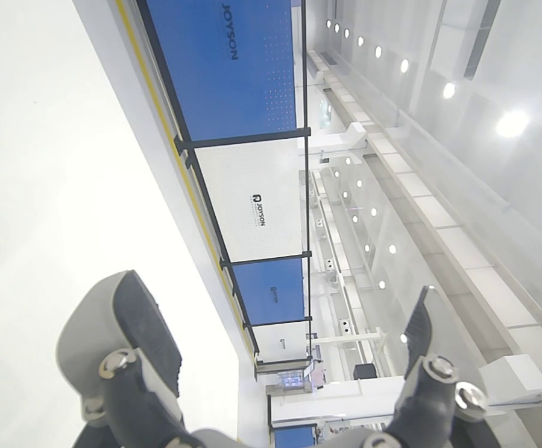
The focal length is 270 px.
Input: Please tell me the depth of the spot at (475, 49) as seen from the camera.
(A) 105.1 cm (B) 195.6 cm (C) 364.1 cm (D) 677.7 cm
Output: C
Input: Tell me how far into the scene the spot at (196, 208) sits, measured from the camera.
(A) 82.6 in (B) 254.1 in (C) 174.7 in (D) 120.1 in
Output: A
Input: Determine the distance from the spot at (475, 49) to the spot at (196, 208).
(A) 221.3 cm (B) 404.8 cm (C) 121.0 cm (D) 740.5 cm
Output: B
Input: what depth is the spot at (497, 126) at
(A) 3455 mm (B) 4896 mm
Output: A
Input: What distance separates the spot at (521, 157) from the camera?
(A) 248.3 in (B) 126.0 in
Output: B
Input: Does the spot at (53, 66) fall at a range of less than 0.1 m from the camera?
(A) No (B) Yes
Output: A
